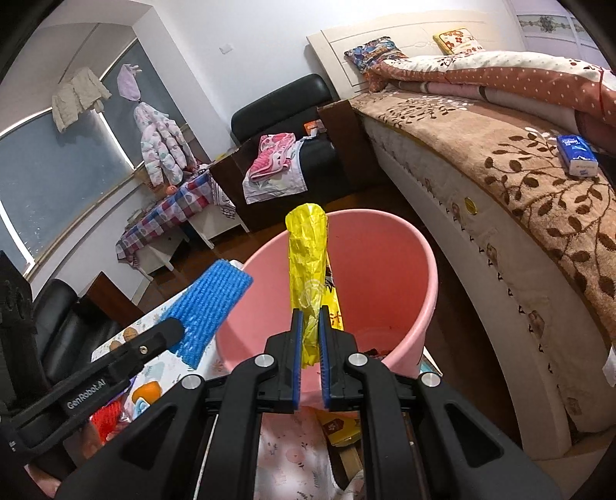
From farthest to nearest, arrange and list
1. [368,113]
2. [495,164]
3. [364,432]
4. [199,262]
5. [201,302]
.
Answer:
1. [199,262]
2. [368,113]
3. [495,164]
4. [201,302]
5. [364,432]

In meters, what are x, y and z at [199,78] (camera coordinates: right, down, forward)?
(-0.910, -1.446, 1.406)

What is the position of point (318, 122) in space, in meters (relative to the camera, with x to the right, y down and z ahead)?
(0.061, -0.854, 1.387)

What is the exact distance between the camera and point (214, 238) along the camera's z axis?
182.1 centimetres

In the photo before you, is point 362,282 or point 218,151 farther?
point 218,151

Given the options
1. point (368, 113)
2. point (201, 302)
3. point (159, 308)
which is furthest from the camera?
point (368, 113)

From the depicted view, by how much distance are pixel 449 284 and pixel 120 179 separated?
9.368 ft

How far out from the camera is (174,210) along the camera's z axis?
1.460 m

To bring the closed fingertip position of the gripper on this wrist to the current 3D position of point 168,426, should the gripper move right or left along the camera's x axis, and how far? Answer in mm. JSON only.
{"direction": "left", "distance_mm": 43}

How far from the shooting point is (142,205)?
6.813ft

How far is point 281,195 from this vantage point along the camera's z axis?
4.351ft

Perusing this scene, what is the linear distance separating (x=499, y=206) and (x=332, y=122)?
3.475 ft

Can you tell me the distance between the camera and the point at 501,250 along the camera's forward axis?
0.986ft

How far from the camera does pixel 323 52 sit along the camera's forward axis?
1.277m

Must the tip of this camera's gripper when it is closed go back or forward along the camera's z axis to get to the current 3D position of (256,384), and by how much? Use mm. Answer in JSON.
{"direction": "back", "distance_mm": 62}

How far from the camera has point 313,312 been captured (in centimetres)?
11.6

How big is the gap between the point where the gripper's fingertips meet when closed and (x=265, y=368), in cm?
5.8

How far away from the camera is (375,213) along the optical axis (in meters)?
0.252

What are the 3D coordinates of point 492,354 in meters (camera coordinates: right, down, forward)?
(0.477, 0.263, 0.438)

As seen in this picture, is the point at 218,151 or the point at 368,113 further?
the point at 218,151

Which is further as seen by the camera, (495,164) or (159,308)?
(159,308)

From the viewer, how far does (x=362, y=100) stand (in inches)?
46.17

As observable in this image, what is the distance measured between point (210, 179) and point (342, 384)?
4.995ft

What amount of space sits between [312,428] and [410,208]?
102.3 centimetres

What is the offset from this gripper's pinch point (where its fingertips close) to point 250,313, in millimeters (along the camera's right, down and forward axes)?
(-71, 36, 142)

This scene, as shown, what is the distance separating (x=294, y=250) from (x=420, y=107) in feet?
2.453

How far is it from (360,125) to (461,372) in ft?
3.925
